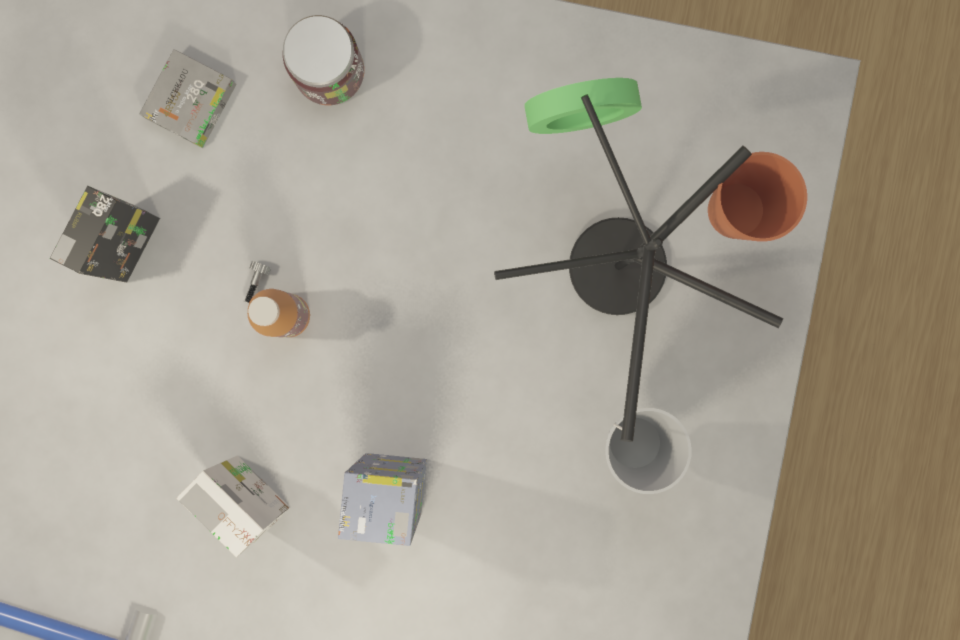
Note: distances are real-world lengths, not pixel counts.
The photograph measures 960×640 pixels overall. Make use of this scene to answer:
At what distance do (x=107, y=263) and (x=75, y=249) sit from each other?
66mm

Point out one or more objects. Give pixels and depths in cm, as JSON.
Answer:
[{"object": "cup", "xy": [759, 199], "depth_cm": 116.0}]

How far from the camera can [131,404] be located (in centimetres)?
131.8

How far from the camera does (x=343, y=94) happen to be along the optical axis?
1.290 metres

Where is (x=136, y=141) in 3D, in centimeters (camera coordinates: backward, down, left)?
(-132.6, -21.1, 40.6)

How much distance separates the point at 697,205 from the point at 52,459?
800 mm

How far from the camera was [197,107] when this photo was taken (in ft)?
4.259

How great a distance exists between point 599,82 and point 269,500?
59.5 cm

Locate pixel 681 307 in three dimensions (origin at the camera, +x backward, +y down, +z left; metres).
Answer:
(-1.321, -0.015, -0.238)

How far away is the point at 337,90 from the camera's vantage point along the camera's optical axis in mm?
1262

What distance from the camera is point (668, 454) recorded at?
46.92 inches

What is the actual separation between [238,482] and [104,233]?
302 mm

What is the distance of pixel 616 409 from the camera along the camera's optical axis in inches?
51.89

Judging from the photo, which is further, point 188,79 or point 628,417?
point 188,79

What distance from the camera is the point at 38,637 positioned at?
129.1 centimetres

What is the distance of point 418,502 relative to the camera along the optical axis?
1199 millimetres

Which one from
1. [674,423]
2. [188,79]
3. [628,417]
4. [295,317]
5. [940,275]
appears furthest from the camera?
[940,275]
